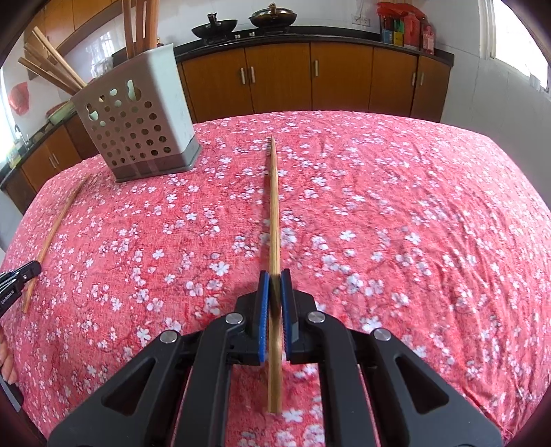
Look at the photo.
[request] please estimate depth for pixel (310,214)
Report lengths in cm. Number only.
[reply] 16.8
[request] Report the depth value at pixel (403,366). Report lengths in cm. Number only.
[reply] 5.0
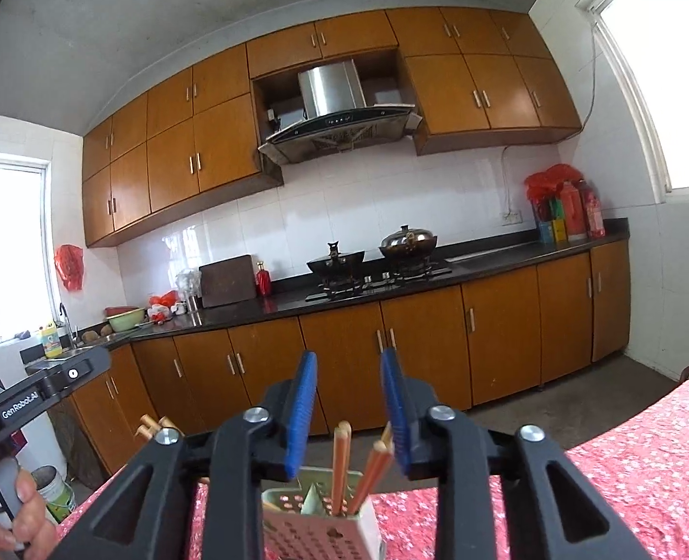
[request] please estimate depth for pixel (332,39)
Report lengths in cm. Number only.
[reply] 139.2
[request] Report the depth value at pixel (171,295). Report lengths in cm. Number only.
[reply] 200.1
